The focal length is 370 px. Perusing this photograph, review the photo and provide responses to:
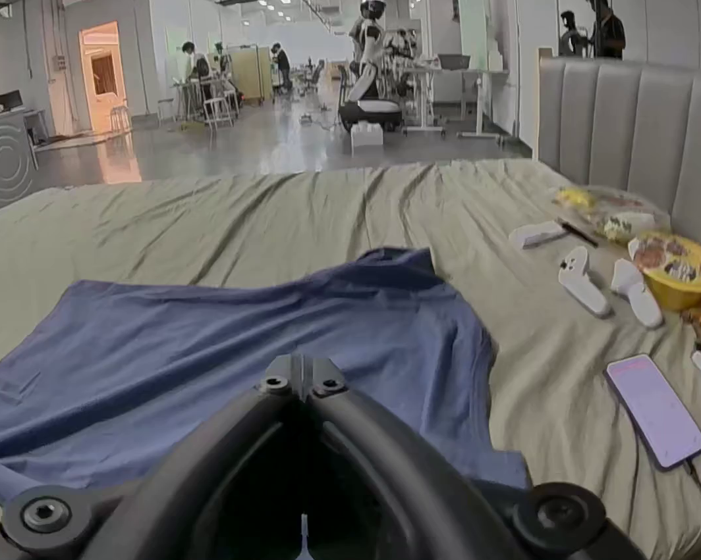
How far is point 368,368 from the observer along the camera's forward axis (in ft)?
1.427

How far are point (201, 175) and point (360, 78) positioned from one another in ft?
6.783

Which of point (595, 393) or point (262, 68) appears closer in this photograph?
point (595, 393)

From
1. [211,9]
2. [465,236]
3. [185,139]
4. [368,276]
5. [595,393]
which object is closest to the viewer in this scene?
[595,393]

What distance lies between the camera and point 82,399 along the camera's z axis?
0.365 meters

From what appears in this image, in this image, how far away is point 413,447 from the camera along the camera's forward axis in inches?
2.97

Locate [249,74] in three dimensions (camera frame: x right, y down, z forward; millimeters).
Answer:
(-1837, -3767, 5988)

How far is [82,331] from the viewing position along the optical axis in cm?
46.6

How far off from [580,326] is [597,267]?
0.180 meters

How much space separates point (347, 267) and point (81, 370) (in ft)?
1.319

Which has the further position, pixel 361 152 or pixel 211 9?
pixel 211 9

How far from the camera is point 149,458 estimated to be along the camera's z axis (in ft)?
1.045

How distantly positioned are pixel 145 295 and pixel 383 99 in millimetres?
3898

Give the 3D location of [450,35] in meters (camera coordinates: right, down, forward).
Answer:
(1.638, -3.562, 4.669)

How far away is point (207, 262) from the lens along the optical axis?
2.156 ft

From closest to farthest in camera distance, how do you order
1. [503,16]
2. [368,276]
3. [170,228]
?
1. [368,276]
2. [170,228]
3. [503,16]

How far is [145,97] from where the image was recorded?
5681 mm

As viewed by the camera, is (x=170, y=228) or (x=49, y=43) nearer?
(x=170, y=228)

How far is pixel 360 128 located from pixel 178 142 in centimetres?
260.6

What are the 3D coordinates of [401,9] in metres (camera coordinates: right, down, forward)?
(1.111, -4.920, 5.654)

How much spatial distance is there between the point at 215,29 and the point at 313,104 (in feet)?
9.522

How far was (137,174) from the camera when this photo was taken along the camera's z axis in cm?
324.1

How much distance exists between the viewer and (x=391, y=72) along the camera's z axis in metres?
3.976
